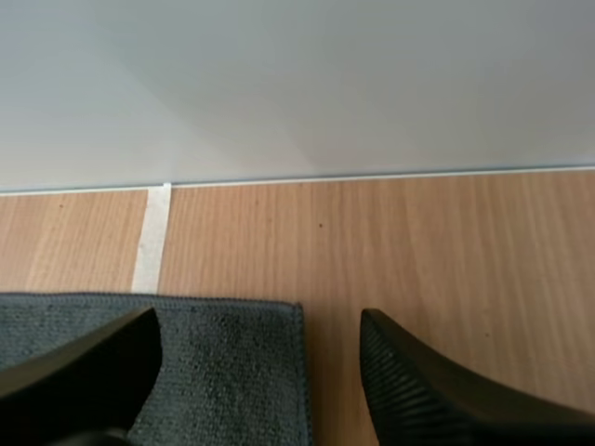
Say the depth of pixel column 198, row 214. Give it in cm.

15.2

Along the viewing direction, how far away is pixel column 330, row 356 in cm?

12.7

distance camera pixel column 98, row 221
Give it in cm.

16.1

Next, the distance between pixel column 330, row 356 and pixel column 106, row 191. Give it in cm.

12.3

